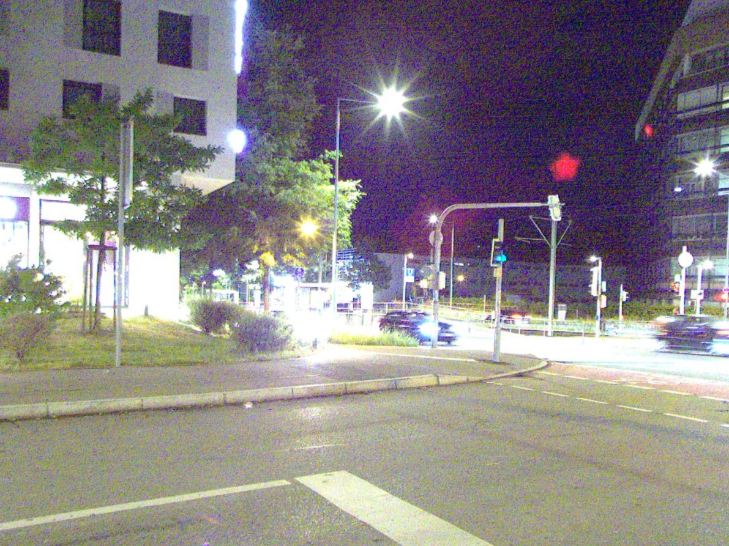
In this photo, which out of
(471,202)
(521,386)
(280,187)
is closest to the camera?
(521,386)

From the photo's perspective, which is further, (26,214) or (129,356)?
(26,214)

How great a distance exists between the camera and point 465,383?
415 inches

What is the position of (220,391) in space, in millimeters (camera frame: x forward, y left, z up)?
(7808, 1921, -1515)

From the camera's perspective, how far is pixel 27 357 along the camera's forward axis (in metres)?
8.95

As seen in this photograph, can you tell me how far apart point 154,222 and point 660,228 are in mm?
64162

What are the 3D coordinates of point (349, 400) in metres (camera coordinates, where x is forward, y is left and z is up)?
(8.18, 0.22, -1.67)

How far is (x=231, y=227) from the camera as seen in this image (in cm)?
2948

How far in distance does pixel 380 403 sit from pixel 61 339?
7.44 metres

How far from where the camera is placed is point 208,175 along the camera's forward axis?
21.8 m

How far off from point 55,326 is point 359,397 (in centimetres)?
877

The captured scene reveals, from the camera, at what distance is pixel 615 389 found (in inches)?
421

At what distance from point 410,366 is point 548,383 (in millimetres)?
2439

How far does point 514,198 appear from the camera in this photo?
24.7 m

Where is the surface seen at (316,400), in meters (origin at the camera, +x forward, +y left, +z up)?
(8.07, 0.66, -1.67)

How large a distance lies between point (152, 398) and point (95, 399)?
0.67 m

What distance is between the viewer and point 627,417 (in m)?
7.89

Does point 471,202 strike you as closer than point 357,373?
No

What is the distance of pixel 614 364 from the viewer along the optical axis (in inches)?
596

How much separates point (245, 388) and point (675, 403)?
632 cm

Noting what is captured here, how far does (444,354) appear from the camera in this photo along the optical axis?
14.4m

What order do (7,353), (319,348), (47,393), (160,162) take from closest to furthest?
(47,393) < (7,353) < (319,348) < (160,162)

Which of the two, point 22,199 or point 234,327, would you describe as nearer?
point 234,327
